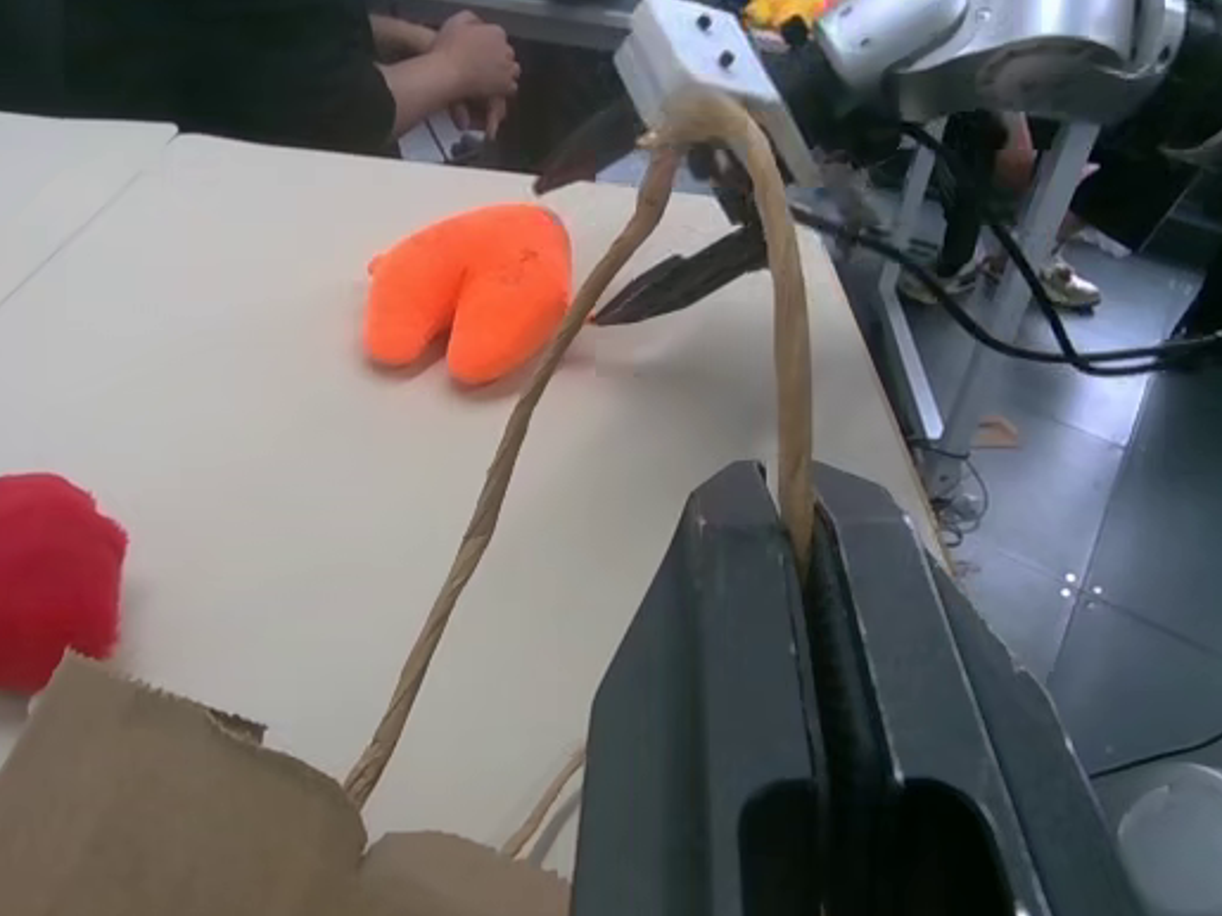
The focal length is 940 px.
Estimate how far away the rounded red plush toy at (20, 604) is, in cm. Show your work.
True span: about 6.3 cm
Edges: (20, 475), (20, 689)
Span in pixels = 689 - 475 = 214 px
Distance = focal length * true span / span in pixels = 940 * 6.3 / 214 = 27.7 cm
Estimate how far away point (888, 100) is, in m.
0.363
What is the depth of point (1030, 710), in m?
0.064
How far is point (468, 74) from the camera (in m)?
0.957
